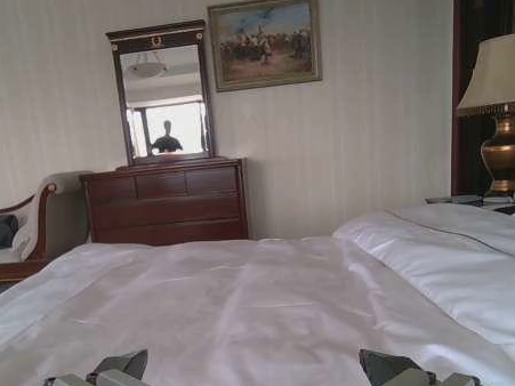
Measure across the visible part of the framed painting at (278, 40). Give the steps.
Physical size ≈ 78.1 cm
Edges: (213, 47), (318, 36)
Size in the image = √((318 − 213)² + (47 − 36)²) = 106 px
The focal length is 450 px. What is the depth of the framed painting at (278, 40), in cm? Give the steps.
Depth = focal length × physical size / size in the image = 450 × 78.1 / 106 = 331.6 cm
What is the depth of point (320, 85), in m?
3.341
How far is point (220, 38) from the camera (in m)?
3.309
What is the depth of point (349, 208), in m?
3.531
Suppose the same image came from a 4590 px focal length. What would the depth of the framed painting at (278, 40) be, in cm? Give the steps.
Depth = focal length × physical size / size in the image = 4590 × 78.1 / 106 = 3381.9 cm
